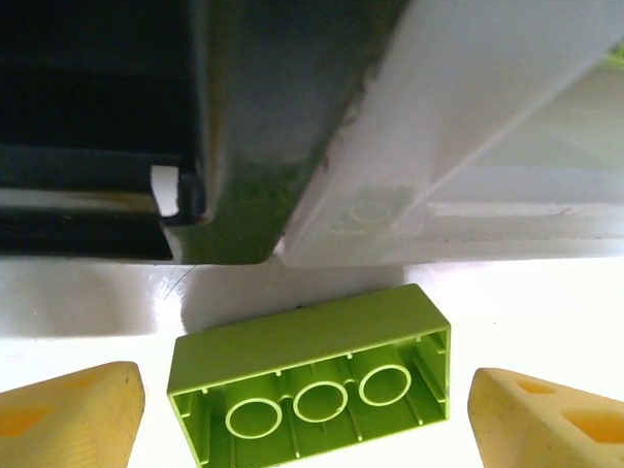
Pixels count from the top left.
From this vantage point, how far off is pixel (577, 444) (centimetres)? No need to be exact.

6 cm

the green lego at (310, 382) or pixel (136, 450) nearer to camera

the green lego at (310, 382)

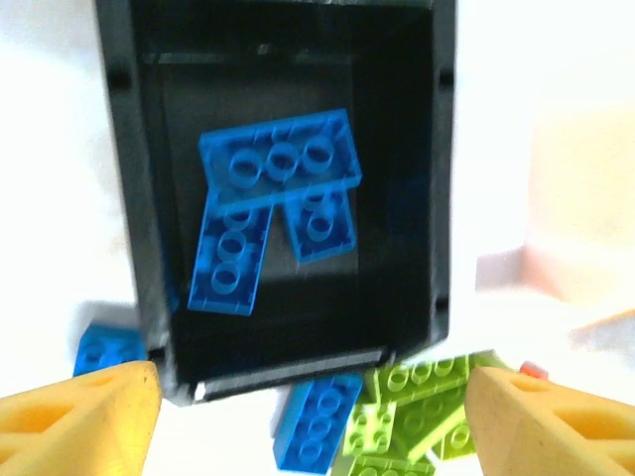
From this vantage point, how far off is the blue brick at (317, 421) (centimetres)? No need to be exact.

23 cm

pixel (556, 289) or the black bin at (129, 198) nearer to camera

the black bin at (129, 198)

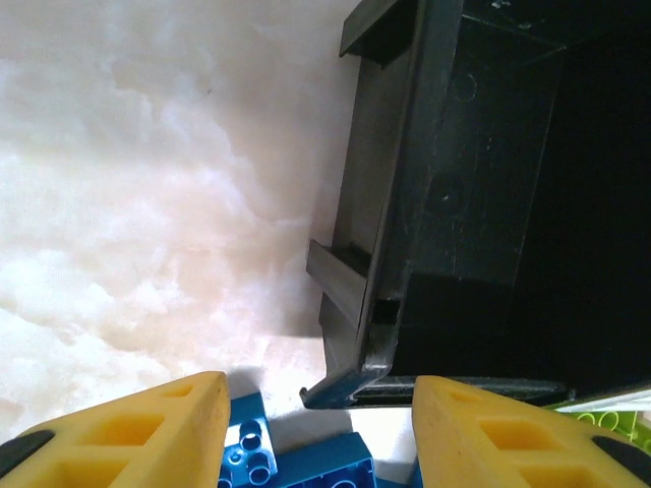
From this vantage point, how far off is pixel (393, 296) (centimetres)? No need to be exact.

10 cm

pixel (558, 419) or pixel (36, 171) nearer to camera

pixel (558, 419)

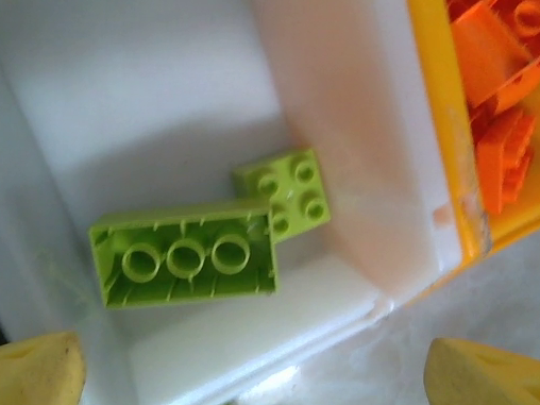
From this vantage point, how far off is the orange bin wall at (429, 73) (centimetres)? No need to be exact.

12 cm

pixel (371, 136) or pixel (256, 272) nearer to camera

pixel (371, 136)

